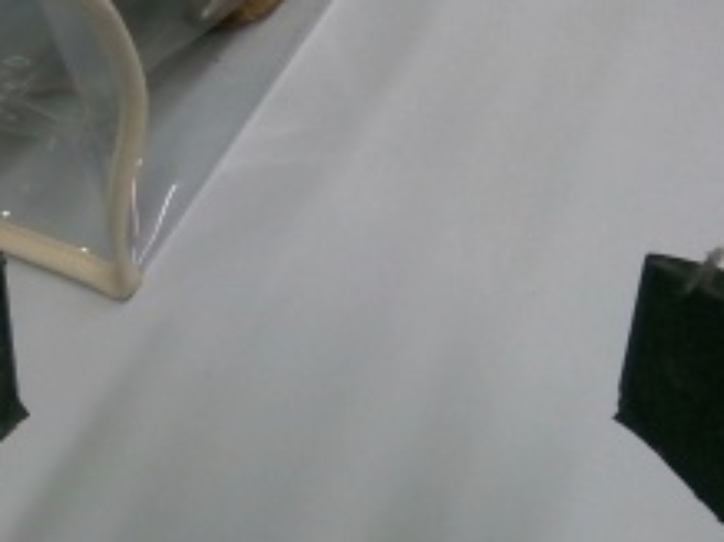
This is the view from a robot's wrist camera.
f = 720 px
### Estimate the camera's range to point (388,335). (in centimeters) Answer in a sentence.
It's roughly 24.0 cm from the lens.

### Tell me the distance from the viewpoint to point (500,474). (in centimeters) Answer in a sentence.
The camera is 21.5 cm from point (500,474).

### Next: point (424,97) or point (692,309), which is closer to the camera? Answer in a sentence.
Point (692,309) is nearer.

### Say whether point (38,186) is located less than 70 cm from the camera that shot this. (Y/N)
Y

